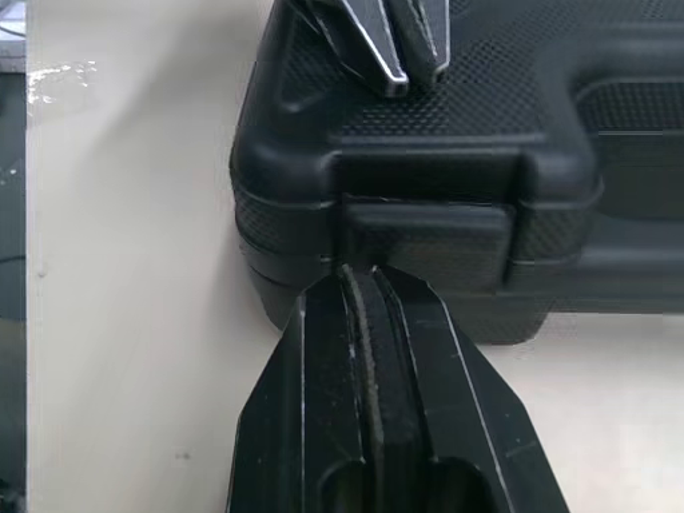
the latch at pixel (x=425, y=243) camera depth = 100 mm
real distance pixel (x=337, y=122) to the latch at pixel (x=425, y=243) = 28 mm
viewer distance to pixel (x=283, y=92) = 104 mm
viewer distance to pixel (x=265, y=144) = 97 mm
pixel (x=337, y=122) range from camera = 98 mm
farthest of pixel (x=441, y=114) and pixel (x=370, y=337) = pixel (x=441, y=114)
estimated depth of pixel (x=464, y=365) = 66 mm
